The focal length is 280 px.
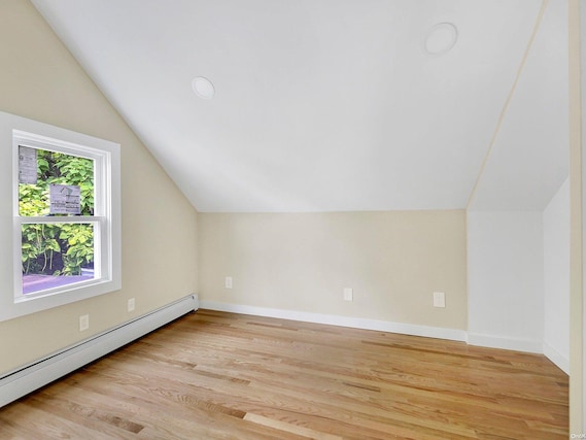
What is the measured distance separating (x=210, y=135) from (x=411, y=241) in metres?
2.14

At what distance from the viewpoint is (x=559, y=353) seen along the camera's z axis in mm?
2228

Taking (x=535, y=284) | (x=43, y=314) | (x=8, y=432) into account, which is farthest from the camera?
(x=535, y=284)

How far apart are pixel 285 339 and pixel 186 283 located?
56.9 inches

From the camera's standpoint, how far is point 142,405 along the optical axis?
5.68 feet

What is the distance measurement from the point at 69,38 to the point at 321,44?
6.09ft

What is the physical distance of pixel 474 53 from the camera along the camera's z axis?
1.67m

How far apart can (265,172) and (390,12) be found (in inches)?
61.3

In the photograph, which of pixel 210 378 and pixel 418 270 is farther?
pixel 418 270

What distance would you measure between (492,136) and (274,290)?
8.09 ft

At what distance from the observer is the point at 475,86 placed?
5.98 feet

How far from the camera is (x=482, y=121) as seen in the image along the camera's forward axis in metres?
2.00

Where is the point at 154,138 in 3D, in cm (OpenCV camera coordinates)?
(-133, -78, 265)

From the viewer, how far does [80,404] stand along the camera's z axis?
1716 millimetres

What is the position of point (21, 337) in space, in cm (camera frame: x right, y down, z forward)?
(-177, 76, 176)

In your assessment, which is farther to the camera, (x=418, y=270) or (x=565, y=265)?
(x=418, y=270)

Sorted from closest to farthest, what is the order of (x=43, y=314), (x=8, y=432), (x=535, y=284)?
(x=8, y=432), (x=43, y=314), (x=535, y=284)

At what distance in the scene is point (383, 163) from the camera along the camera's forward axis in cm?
240

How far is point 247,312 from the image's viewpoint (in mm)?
3378

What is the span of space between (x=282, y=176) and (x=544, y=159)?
198cm

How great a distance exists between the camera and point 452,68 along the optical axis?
5.74 feet

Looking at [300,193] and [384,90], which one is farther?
[300,193]

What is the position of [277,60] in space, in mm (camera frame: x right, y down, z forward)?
(-106, -1035, 1835)
